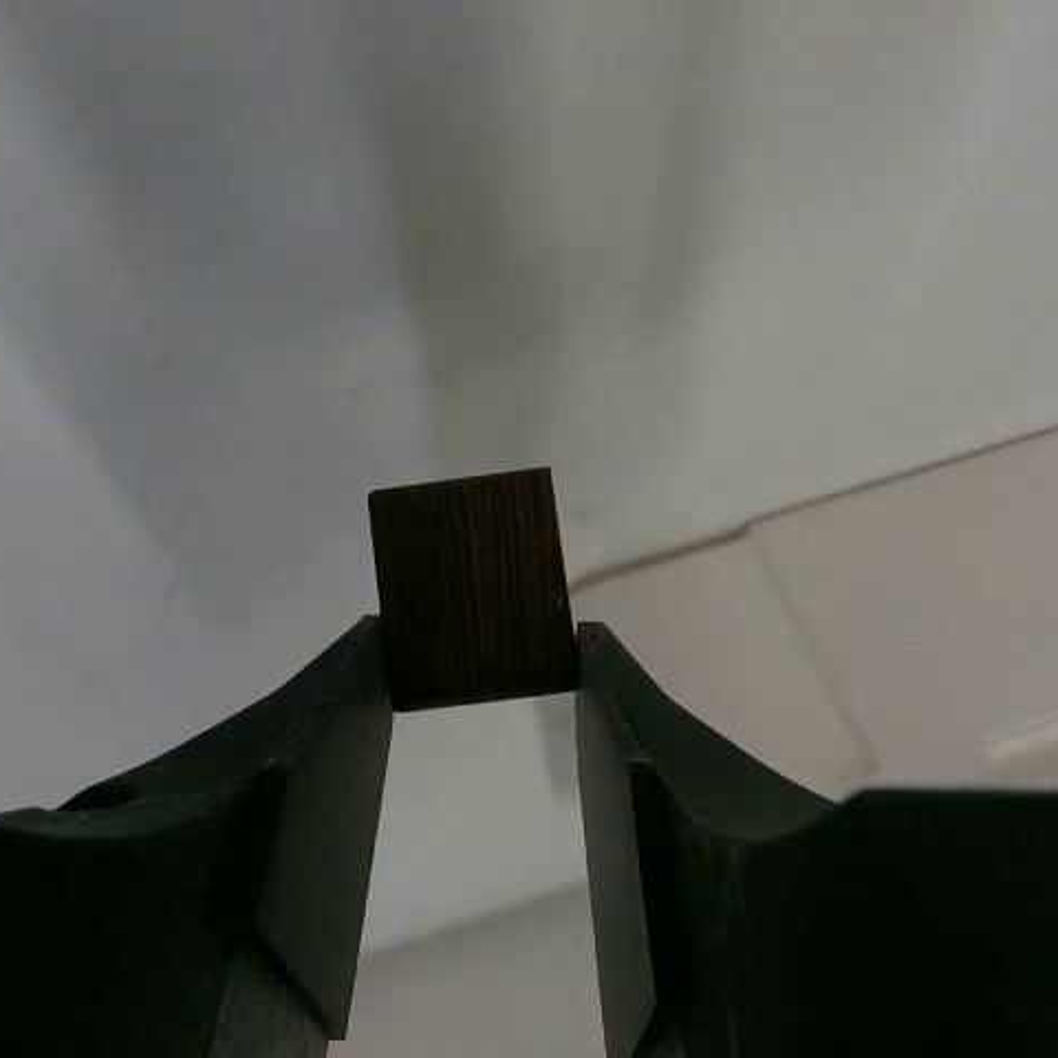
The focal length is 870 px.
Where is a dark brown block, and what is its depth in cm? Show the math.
Pixel: (470, 578)
Edge pixels: (457, 478), (488, 701)
Span in pixels = √((488 − 457)² + (701 − 478)²) = 225 px
Actual span ≈ 3.5 cm
Distance from the camera = focal length × actual span ÷ span in pixels = 870 × 3.5 ÷ 225 = 13.5 cm
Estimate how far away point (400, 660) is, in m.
0.134
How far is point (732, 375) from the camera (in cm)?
18.7
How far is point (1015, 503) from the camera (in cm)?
23.4
